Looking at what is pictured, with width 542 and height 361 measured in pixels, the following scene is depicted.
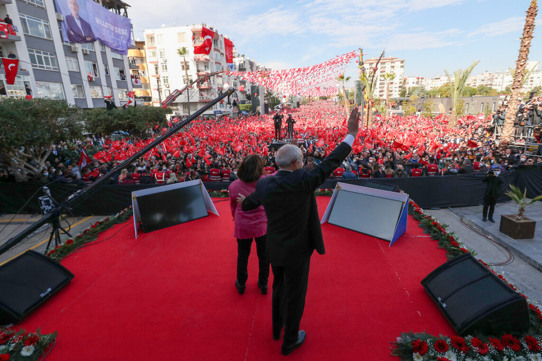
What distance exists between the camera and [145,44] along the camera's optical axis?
5256 centimetres

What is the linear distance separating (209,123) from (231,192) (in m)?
31.7

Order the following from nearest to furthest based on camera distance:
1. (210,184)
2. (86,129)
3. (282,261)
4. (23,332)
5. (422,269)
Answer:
(282,261) → (23,332) → (422,269) → (210,184) → (86,129)

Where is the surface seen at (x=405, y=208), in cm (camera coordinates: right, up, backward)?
(253, -53, -531)

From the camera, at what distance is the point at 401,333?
9.77 feet

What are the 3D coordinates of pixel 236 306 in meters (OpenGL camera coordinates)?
(-0.43, -1.58, -3.53)

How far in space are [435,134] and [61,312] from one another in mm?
21128

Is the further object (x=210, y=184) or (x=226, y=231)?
(x=210, y=184)

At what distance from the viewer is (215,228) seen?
600cm

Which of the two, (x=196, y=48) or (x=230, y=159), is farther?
(x=196, y=48)

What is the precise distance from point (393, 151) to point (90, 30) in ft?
100

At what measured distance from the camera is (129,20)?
110 feet

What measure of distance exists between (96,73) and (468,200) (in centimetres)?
3466

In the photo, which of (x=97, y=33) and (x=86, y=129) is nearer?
(x=86, y=129)

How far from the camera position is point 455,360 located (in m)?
2.57

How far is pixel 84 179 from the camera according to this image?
10797 mm

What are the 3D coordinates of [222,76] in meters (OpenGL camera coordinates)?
(-9.48, 20.13, -54.59)

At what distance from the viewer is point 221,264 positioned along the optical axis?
4.56 metres

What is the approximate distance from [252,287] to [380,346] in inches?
67.7

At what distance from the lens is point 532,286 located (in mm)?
5500

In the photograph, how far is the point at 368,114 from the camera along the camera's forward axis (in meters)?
26.0

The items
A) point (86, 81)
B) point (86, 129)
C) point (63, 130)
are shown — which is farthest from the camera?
point (86, 81)

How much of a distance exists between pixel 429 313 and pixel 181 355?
2.84 m
